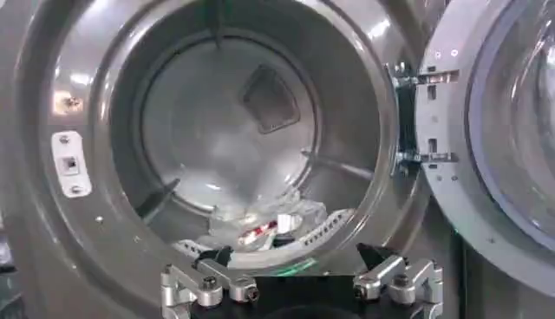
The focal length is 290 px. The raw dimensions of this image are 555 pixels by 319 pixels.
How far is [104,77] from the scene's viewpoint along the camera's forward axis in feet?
0.588

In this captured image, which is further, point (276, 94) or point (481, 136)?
point (276, 94)

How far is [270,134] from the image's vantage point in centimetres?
24.5

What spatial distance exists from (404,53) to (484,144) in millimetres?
77

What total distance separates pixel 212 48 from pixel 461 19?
0.170 meters

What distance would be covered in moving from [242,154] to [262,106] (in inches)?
1.76

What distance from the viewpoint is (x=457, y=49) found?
6.40 inches

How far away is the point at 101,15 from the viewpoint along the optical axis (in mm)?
173

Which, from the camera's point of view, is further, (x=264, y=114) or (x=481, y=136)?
(x=264, y=114)

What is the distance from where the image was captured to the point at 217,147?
0.807 feet

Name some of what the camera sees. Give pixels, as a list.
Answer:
- clothes (260, 227)
- steel drum (216, 130)

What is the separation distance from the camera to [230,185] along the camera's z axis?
0.247m

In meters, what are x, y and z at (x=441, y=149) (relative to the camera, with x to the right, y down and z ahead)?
(0.101, -0.006, 0.176)

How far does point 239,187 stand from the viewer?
0.809ft

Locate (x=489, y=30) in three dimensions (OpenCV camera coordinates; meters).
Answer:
(0.115, -0.070, 0.154)

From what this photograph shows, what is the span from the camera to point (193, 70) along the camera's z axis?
0.231 metres

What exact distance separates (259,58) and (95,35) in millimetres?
113
